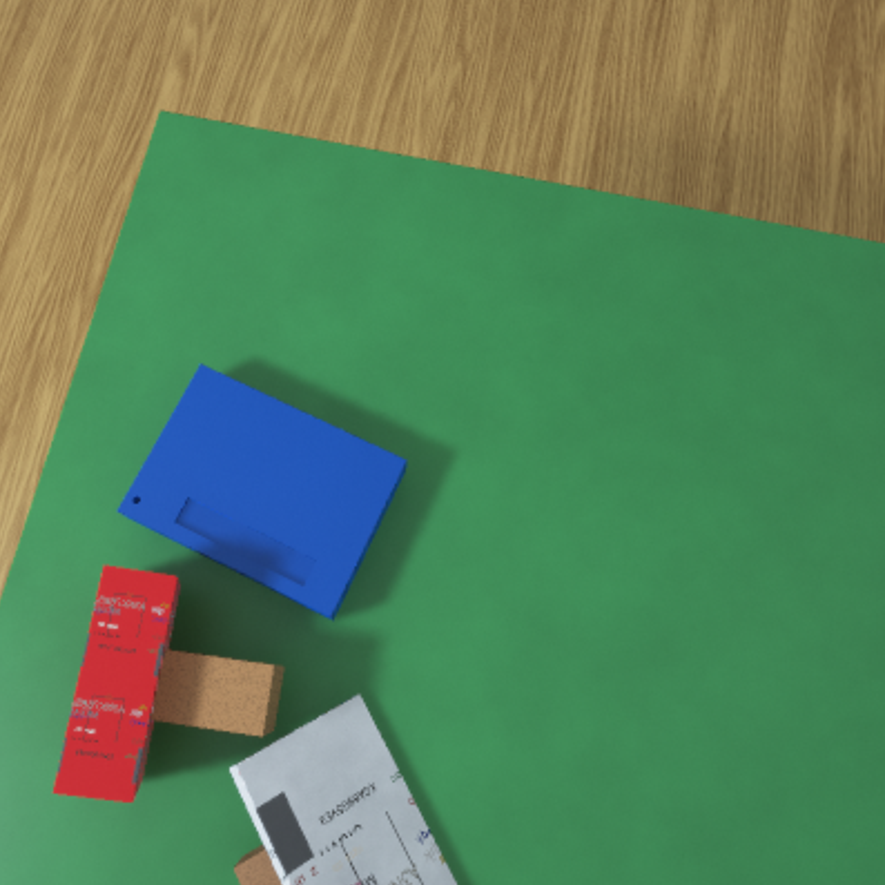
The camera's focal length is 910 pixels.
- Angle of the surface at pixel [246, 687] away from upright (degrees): 90
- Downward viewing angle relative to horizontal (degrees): 75
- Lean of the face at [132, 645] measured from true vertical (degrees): 79
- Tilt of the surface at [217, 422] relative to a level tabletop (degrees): 0
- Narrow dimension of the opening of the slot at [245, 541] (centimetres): 2
